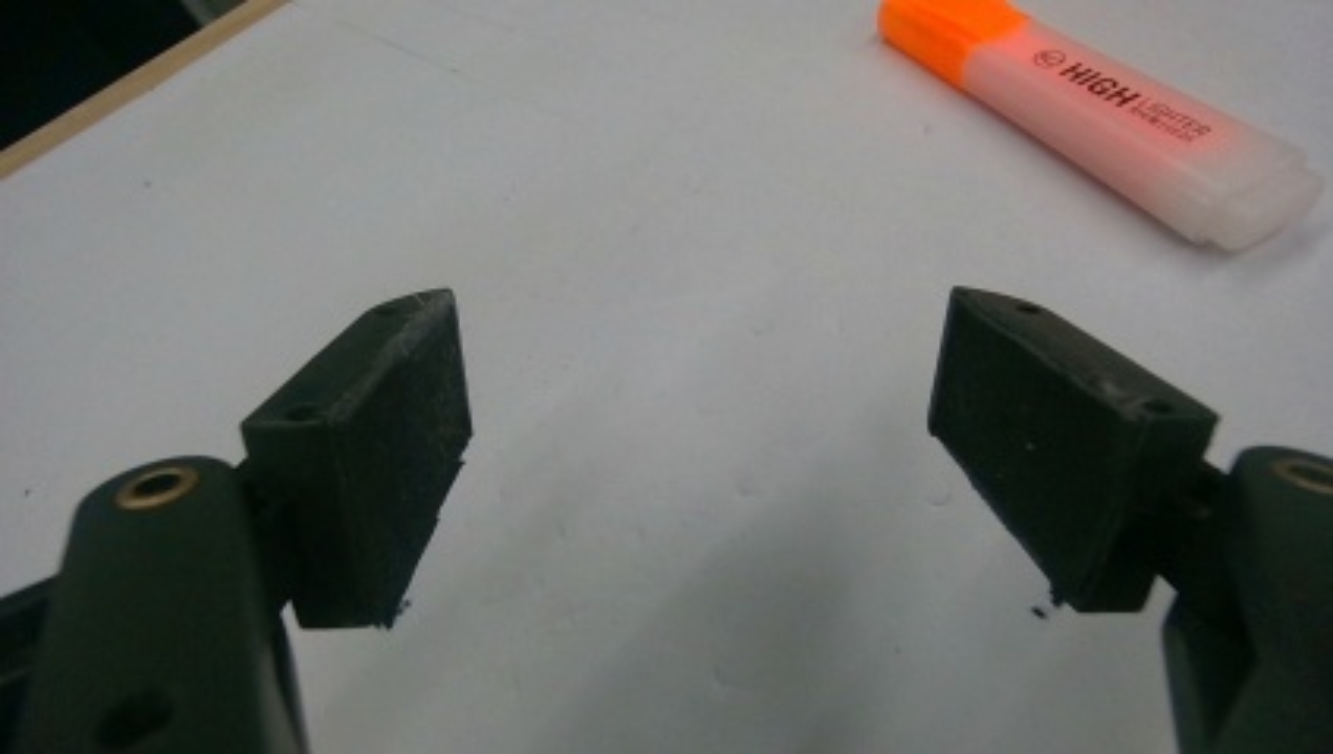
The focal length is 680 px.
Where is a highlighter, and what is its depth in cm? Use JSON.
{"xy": [1218, 180], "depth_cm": 13.6}
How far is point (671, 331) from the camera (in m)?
0.161
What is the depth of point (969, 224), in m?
0.160
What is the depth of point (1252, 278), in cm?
13.7
